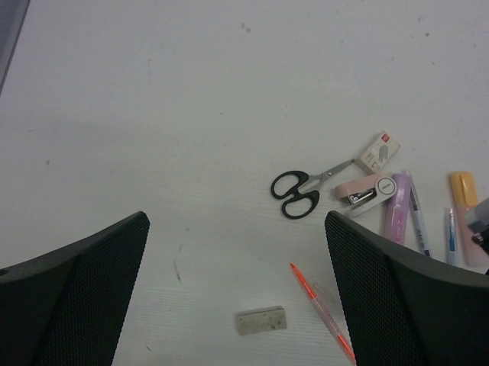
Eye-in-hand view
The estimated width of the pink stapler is 35 mm.
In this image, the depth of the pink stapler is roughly 353 mm.
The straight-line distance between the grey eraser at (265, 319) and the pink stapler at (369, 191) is 191 mm.
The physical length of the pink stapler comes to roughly 59 mm.
